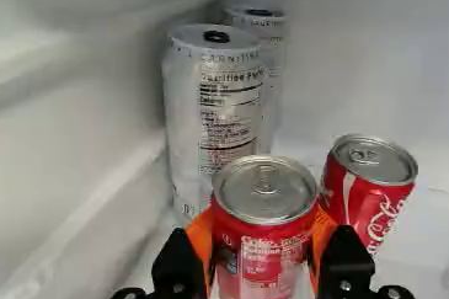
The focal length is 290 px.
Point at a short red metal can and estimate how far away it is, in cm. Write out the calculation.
Position in the image: (378, 183)
Edges: (325, 165), (402, 210)
Apparent span = √((402 - 325)² + (210 - 165)²) = 89 px
Actual span ≈ 5.4 cm
Depth = focal length × actual span / apparent span = 290 × 5.4 / 89 = 17.6 cm
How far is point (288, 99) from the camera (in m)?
0.336
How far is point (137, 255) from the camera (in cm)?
22.4
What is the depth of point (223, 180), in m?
0.140
